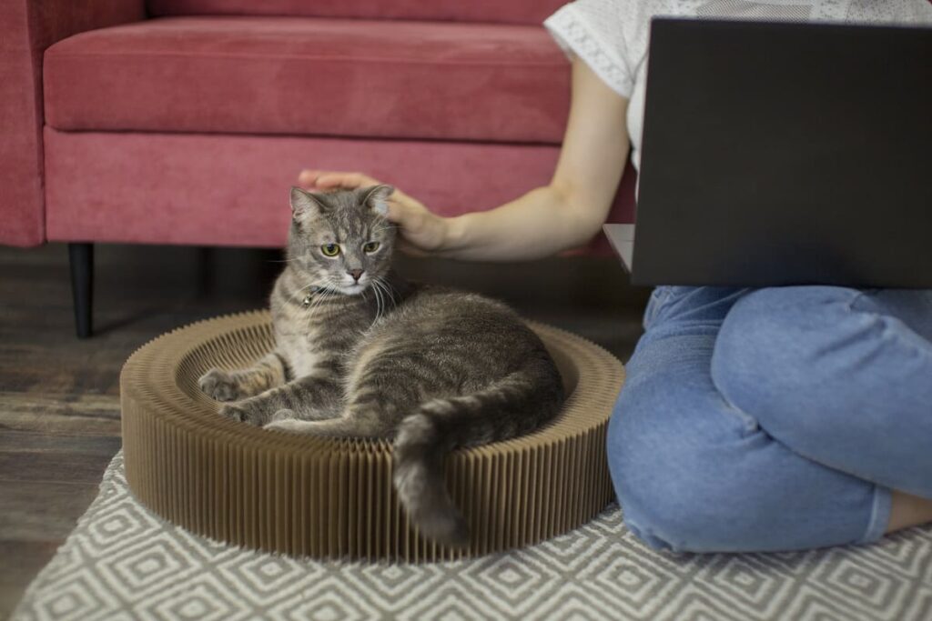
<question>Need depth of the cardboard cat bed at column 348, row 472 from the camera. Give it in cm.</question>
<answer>129.3</answer>
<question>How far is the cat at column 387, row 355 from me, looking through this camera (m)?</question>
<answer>1.477</answer>
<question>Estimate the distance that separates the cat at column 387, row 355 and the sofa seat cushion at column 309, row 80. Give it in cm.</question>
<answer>46.8</answer>
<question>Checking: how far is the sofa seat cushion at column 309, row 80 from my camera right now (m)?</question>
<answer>1.793</answer>
